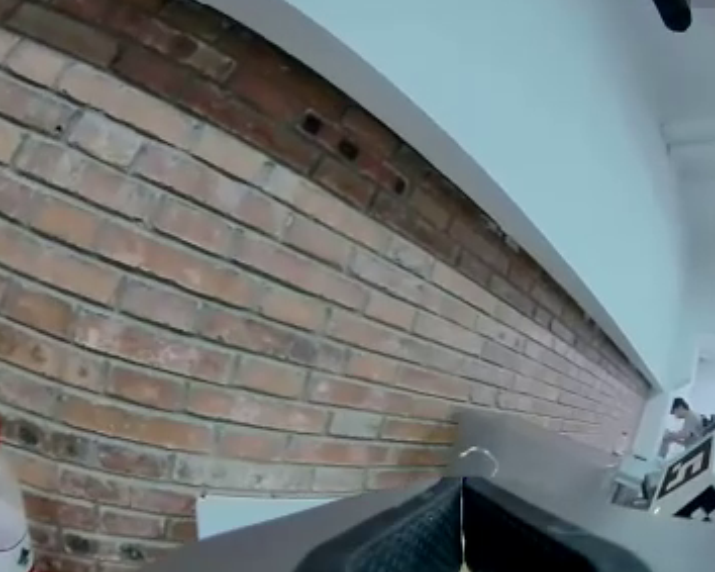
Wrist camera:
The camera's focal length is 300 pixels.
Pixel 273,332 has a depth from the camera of 505 millimeters.
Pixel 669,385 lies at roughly 1688 millimeters from the camera.
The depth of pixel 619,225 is 833 millimeters.
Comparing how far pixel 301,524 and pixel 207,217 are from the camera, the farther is pixel 207,217.
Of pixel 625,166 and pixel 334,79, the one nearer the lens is pixel 334,79.
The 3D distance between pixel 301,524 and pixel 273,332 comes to 448 millimeters.
